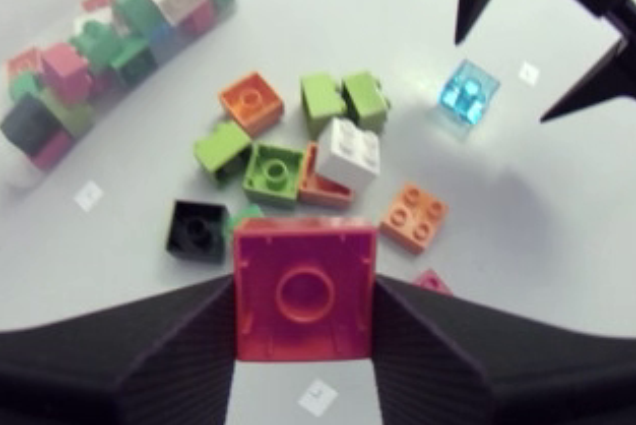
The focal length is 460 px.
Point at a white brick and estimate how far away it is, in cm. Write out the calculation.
Location: (348, 163)
Endpoints: (320, 141), (378, 170)
Span in pixels = √((378 − 320)² + (170 − 141)²) = 65 px
Real span ≈ 3.7 cm
Depth = focal length × real span ÷ span in pixels = 460 × 3.7 ÷ 65 = 26.2 cm
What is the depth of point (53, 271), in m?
0.269
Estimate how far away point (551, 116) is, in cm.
25.9
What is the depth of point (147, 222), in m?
0.284
